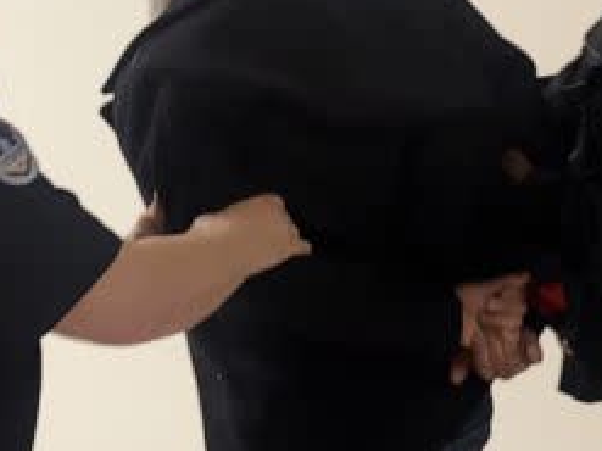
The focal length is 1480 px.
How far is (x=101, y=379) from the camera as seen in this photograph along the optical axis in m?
3.70

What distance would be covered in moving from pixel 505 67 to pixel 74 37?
2.03 meters

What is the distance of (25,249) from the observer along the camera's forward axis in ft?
4.91

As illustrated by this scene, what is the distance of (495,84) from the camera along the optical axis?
1739 mm

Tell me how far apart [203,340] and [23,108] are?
2.11m

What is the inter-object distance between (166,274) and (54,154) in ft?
7.20

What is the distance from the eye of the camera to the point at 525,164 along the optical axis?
1.73 m

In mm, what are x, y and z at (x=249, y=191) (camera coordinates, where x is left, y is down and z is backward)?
(57, -38, -1649)

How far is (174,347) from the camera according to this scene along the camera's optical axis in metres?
3.52

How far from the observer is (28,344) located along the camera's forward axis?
1560 millimetres

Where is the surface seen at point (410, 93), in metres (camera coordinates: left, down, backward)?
(-0.12, -0.15, -1.64)

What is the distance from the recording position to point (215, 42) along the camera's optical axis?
5.32 ft

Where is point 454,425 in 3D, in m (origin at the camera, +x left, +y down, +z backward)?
(-0.19, 0.24, -1.81)

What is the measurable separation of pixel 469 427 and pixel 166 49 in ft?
2.00

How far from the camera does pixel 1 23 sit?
375cm

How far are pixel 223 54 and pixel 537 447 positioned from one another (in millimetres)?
1561

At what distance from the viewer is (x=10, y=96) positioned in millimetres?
3770

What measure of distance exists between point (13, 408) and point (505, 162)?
631 mm
